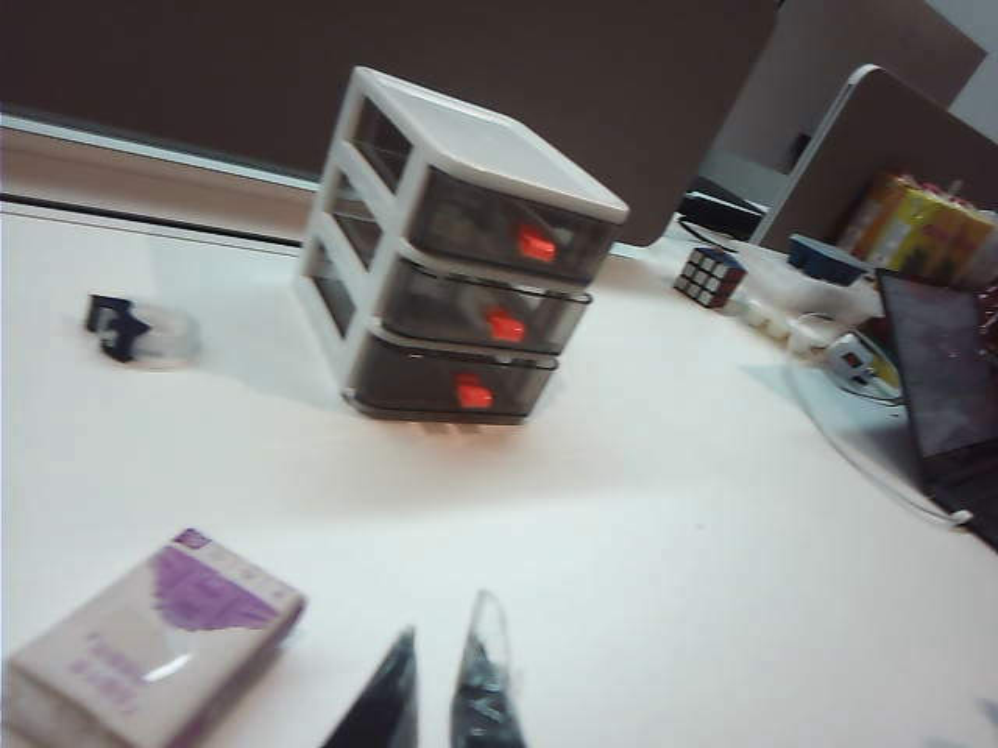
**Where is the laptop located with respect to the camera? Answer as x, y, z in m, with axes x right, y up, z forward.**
(0.442, -0.015, 0.728)

